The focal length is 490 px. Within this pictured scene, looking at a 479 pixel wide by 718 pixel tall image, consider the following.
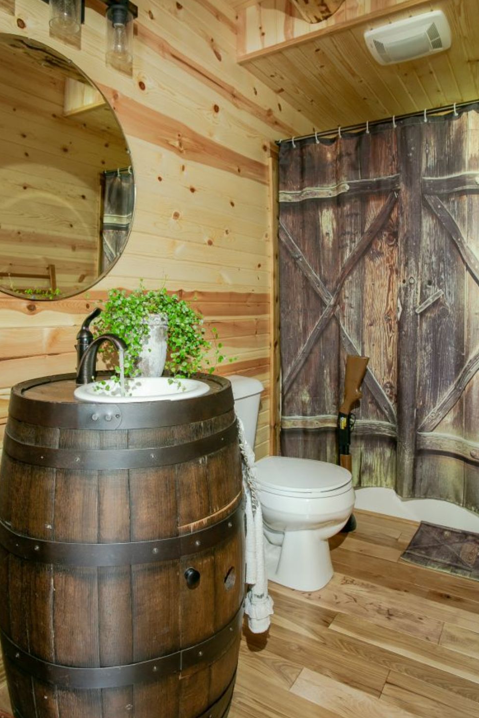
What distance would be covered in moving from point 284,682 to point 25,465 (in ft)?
3.34

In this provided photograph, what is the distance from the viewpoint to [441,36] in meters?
1.91

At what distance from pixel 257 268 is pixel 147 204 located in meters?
0.85

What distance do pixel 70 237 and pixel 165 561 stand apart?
1.01 m

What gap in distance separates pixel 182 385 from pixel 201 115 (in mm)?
1312

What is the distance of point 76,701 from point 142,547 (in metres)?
0.35

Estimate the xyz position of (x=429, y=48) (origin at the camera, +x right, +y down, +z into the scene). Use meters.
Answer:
(0.79, -1.28, 1.99)

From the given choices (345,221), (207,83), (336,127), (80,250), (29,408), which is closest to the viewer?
(29,408)

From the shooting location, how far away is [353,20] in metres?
1.91

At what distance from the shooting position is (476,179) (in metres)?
2.15

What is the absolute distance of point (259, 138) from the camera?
2.47 m

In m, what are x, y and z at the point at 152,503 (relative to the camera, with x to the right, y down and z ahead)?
(-0.18, 0.30, 1.02)

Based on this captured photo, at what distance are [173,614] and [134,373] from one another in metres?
0.59

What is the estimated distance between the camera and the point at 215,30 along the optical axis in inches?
82.2

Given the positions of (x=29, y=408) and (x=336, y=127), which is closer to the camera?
(x=29, y=408)

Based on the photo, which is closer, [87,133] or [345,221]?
[87,133]

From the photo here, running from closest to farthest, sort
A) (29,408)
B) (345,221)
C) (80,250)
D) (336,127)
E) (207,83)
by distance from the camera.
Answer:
1. (29,408)
2. (80,250)
3. (207,83)
4. (345,221)
5. (336,127)

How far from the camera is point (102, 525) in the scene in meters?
1.00

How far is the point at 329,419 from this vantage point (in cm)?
257

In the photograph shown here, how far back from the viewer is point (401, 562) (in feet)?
6.91

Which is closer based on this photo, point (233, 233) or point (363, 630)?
point (363, 630)

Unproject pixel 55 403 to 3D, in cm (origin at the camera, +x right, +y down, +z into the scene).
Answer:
(-38, 9, 102)

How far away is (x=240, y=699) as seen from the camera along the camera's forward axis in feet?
4.56
